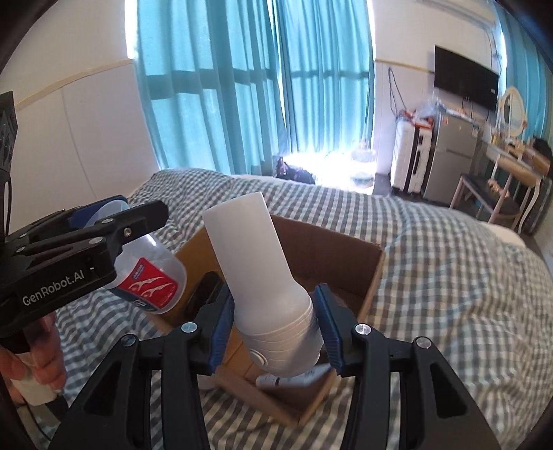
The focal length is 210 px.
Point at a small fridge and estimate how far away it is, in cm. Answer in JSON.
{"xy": [440, 177], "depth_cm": 135.8}
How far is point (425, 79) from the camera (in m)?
1.18
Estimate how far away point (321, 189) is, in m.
0.48
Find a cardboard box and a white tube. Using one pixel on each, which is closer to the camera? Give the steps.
Cardboard box: at (319, 255), depth ≈ 25.7 cm
White tube: at (275, 321), depth ≈ 9.1 cm
Comparison: 9.1 < 25.7
Closer to the camera: white tube
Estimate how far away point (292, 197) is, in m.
0.47
